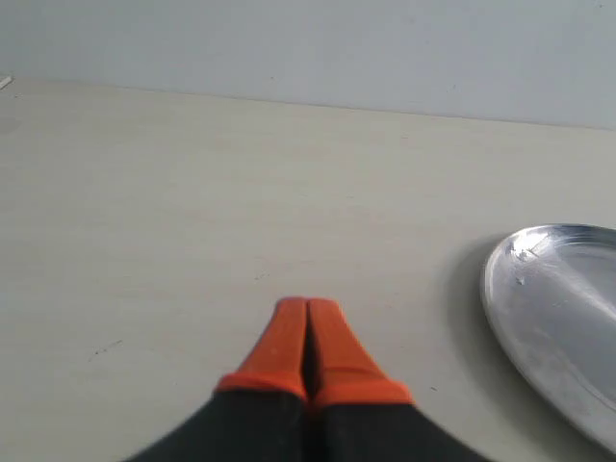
Input: What's the distance from my viewpoint to the point at (x=373, y=78)? Roughly is fine.
Output: 0.64 m.
Input: What depth would a depth sensor at the camera report for the point at (x=333, y=193)? Roughly is fine.
Output: 0.49 m.
Input: Need depth of the point at (x=606, y=383) from the camera. Roughly is fine.
Output: 0.32 m.
Input: Depth estimate for the point at (x=123, y=176), please. Roughly is fine.
Output: 0.48 m.
Input: Order the point at (x=490, y=170) and the point at (x=454, y=398) by distance to the camera: which is closest?
Output: The point at (x=454, y=398).
Input: I want to know how far the point at (x=490, y=170) is from the point at (x=239, y=349). Roughly is fine.
Output: 0.38 m.
Input: Compute the depth of the point at (x=239, y=349) in camera coordinates. Roughly is fine.
Output: 0.32 m.
Input: need distance the point at (x=123, y=176) to the point at (x=454, y=398)
Roughly is fine.
Output: 0.36 m.
